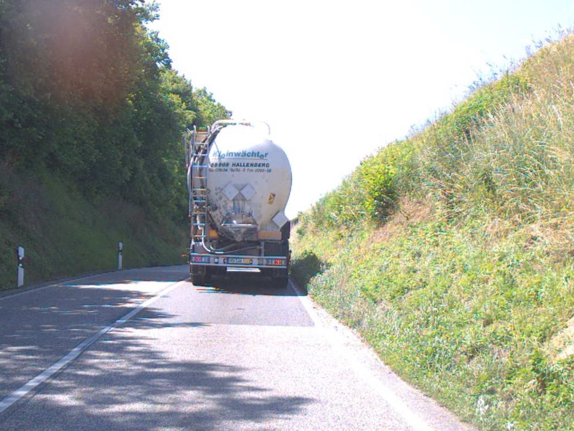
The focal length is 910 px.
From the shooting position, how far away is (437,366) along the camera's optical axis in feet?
29.4

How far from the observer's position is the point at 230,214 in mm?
20857

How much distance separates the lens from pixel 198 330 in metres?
12.8

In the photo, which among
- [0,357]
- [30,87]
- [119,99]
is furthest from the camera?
[119,99]

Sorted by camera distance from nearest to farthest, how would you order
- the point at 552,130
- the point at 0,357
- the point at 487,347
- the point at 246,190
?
1. the point at 487,347
2. the point at 0,357
3. the point at 552,130
4. the point at 246,190

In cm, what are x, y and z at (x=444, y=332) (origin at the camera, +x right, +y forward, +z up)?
(168, 982, -119)

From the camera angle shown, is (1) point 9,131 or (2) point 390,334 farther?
(1) point 9,131

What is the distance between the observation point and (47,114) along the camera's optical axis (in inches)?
1239

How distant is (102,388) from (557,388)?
3939mm

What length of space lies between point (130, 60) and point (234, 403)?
2736 cm

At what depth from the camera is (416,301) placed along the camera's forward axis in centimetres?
1123

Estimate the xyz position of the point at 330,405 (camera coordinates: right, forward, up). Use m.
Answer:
(0.36, 7.70, -1.53)

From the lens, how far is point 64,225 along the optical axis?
3371cm

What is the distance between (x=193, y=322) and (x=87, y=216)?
26.3 metres

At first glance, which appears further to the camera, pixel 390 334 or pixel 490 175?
pixel 490 175

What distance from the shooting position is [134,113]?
43.2 m

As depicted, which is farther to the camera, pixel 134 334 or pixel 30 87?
pixel 30 87

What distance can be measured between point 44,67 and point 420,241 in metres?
19.0

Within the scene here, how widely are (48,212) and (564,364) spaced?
1067 inches

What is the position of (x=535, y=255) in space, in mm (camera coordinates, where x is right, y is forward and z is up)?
(2748, 10251, -419)

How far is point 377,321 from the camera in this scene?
1156cm

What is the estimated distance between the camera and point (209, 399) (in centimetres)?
785

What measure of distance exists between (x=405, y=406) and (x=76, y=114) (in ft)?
106
